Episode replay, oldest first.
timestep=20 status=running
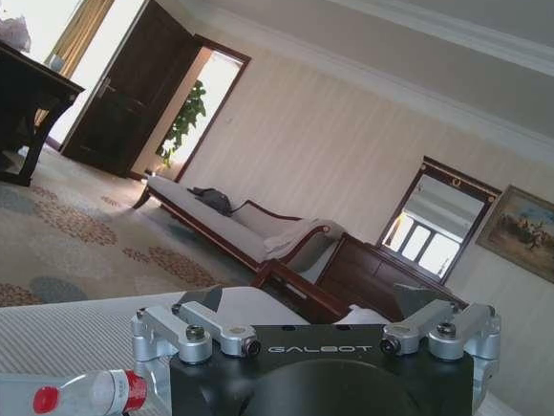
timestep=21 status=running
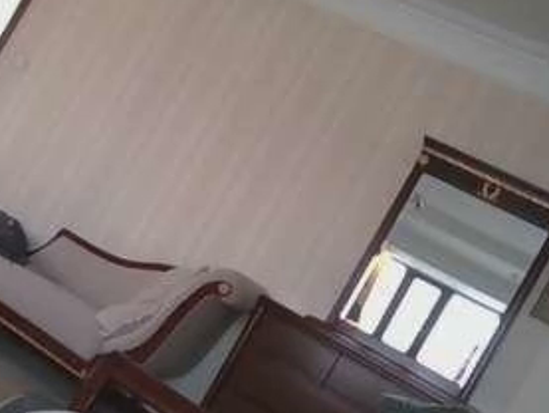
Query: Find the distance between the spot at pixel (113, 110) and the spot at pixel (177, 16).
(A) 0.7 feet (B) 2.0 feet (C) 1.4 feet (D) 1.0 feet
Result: B
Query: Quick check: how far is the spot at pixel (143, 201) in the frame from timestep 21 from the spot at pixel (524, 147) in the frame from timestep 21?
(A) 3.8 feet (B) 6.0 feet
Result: B
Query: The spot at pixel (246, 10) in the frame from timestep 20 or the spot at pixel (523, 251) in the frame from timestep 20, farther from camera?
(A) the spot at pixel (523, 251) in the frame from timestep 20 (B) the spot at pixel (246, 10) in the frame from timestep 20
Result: B
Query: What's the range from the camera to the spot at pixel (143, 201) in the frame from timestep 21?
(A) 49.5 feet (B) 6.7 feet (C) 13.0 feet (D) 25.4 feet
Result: C
